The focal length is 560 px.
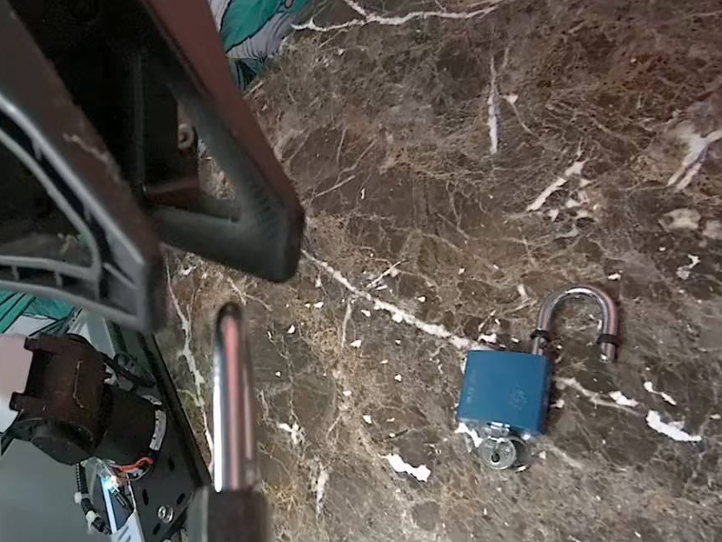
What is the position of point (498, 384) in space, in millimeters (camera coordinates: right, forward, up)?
(71, 339, -59)

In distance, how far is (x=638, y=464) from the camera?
0.994 feet

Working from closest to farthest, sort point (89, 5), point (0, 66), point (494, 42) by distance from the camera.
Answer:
point (0, 66), point (89, 5), point (494, 42)

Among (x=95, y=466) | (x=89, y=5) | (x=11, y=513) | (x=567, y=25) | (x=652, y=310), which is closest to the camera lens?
(x=89, y=5)

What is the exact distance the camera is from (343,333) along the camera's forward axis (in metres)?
0.43

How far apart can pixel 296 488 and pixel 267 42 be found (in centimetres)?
54.5

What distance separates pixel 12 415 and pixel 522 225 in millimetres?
384

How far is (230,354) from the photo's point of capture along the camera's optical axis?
86 millimetres

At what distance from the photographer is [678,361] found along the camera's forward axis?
0.31m

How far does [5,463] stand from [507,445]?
67.9 cm

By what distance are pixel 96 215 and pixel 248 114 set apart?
0.04 meters

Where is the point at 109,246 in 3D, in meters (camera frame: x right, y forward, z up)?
(-0.039, 0.081, 0.003)

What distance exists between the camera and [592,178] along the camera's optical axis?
378mm

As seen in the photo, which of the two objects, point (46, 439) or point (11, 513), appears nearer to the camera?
point (46, 439)

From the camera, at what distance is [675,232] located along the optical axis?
0.34 m

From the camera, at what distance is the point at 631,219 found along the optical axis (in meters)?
0.35

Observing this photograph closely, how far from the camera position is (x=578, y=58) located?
420 mm

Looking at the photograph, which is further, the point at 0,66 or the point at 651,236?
the point at 651,236

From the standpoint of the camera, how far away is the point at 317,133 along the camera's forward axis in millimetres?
560

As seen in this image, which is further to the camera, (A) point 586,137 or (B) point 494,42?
(B) point 494,42

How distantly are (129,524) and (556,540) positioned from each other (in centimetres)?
36.4

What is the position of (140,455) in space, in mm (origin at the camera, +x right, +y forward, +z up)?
(-201, 478, -159)

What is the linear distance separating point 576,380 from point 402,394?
103mm
